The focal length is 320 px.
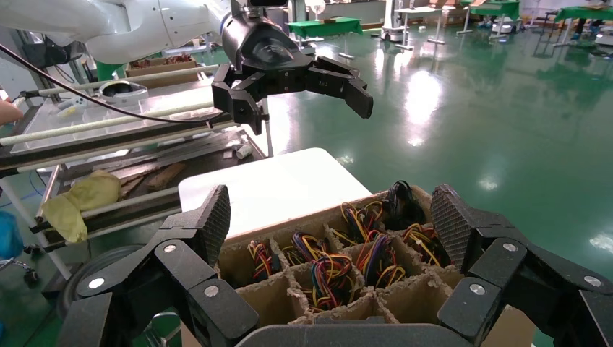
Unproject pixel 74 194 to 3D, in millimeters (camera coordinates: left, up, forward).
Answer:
(1012, -74, 1346)

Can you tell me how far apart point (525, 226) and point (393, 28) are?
15.082 feet

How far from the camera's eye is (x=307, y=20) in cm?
490.6

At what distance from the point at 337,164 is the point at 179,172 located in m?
0.951

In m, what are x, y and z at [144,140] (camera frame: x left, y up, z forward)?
(0.672, 0.149, 1.282)

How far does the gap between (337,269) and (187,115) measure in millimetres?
1103

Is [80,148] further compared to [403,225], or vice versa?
[80,148]

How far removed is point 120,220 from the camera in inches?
55.41

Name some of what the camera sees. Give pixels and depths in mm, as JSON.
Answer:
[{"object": "white tabletop", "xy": [275, 184], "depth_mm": 1043}, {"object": "cardboard box", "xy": [290, 224], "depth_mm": 519}]

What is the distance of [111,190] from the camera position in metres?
1.443

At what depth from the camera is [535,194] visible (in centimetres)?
193.5

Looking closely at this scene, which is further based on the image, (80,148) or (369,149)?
(369,149)

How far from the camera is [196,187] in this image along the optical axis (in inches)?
41.50

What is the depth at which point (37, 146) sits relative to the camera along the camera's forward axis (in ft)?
3.764

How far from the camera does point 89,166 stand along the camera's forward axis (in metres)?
1.753

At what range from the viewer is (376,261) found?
44.0 cm

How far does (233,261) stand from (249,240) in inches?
1.63

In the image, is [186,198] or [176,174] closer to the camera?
[186,198]
